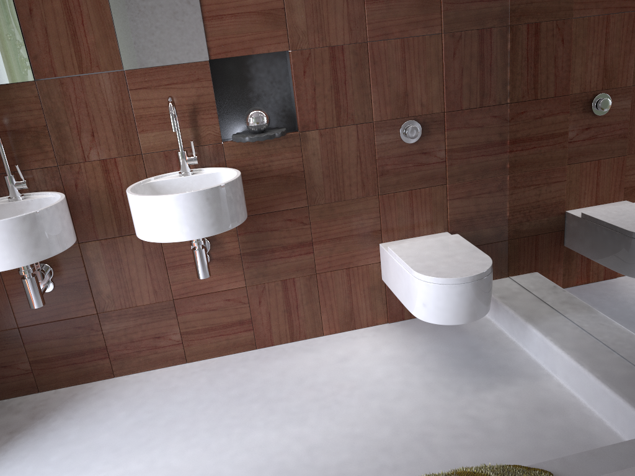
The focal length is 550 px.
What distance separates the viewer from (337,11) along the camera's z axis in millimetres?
2144

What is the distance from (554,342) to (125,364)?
1778mm

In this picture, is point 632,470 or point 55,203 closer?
point 632,470

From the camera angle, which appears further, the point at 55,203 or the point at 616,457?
the point at 55,203

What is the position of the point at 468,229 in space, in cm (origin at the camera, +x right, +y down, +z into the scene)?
(70, -4, 254)

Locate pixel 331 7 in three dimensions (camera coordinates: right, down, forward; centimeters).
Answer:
(5, -89, 213)

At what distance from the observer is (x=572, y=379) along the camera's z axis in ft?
6.50

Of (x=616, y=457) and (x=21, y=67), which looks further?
(x=21, y=67)

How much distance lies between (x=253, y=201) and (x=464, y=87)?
39.9 inches

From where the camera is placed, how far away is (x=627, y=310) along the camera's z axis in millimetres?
1877

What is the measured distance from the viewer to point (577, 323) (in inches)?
85.4

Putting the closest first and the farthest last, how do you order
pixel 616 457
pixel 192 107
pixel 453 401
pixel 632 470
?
pixel 632 470 < pixel 616 457 < pixel 453 401 < pixel 192 107

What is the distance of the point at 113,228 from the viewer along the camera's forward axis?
7.30 ft

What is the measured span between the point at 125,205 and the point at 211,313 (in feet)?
1.96

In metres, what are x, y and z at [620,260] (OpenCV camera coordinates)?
(1.03, 0.07, 1.87)

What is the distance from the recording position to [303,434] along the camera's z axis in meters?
1.93

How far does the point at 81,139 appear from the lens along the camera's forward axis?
2098 mm

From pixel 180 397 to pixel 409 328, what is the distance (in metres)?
1.06

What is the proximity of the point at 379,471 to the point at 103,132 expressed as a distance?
1571mm

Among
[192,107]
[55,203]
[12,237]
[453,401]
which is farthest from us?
[192,107]

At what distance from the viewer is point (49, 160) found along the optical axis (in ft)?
6.89

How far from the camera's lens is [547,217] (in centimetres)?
225

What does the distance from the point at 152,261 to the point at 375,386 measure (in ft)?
3.43
